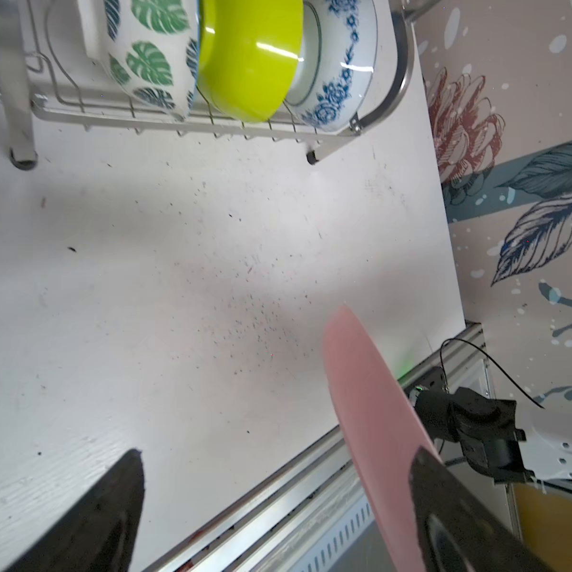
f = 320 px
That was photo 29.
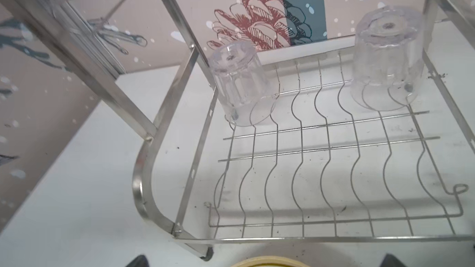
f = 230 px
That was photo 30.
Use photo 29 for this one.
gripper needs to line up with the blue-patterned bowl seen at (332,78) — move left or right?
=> right
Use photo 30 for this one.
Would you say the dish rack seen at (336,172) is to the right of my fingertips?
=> yes
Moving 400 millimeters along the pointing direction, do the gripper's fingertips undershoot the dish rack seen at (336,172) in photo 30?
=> no
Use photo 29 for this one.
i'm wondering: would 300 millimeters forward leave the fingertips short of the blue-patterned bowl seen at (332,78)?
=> no
